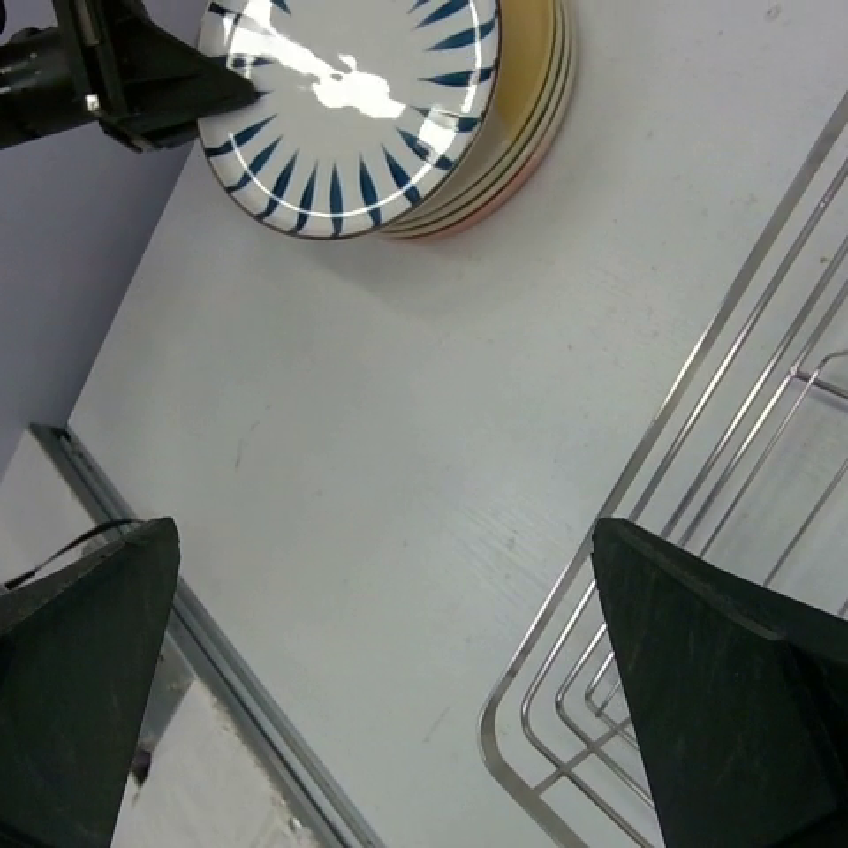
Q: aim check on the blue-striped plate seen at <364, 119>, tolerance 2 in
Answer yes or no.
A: no
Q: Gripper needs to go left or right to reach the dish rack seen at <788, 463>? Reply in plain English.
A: The side of the gripper that the dish rack seen at <788, 463> is on is the right.
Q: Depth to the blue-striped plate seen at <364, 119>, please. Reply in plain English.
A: The blue-striped plate seen at <364, 119> lies at roughly 16.9 in from the camera.
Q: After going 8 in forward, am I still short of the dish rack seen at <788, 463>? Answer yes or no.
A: no
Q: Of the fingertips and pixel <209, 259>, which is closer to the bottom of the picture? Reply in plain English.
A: The fingertips are closer to the bottom edge than pixel <209, 259>.
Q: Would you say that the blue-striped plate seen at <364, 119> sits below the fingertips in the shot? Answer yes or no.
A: No.
